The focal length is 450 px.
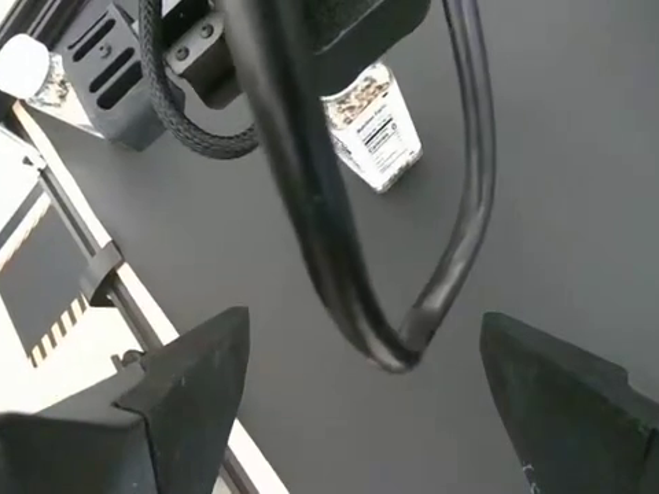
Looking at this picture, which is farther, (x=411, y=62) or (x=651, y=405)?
(x=411, y=62)

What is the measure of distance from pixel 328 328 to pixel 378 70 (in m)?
0.17

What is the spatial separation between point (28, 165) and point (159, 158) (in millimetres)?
176

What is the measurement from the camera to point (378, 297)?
11.78 inches

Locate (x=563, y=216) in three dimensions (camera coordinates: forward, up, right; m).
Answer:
(0.263, 0.018, 0.138)

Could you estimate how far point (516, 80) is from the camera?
0.938ft

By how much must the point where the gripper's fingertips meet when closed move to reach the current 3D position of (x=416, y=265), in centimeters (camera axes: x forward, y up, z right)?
(18.3, 0.7, 4.7)

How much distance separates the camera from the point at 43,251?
0.45 meters

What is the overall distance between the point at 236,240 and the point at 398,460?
196 mm

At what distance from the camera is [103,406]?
0.193 feet

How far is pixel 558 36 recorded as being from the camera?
28.0 cm

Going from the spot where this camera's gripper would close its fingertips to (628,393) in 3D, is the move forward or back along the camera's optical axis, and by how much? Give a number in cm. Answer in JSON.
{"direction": "back", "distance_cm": 4.2}

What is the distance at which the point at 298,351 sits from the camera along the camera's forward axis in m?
0.32

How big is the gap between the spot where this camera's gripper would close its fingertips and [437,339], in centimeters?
18.5

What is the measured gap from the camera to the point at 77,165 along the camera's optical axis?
1.449ft

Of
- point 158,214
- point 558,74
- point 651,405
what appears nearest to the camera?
point 651,405

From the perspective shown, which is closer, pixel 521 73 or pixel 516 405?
pixel 516 405

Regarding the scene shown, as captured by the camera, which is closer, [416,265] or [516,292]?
[516,292]

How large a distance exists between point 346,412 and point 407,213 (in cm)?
13.9

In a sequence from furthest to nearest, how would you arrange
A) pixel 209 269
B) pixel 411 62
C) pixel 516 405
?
pixel 209 269
pixel 411 62
pixel 516 405

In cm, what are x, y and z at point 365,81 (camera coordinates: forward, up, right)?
(21.7, 8.0, 1.8)

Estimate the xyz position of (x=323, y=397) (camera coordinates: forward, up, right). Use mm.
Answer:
(304, -103, -4)

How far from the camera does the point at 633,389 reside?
6.9cm

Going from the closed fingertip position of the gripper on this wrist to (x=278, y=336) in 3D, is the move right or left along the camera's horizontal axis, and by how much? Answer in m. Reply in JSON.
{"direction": "left", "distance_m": 0.047}

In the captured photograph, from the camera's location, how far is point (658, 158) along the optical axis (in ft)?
0.81

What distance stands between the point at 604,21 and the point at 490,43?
0.215ft

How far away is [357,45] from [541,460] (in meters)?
0.11
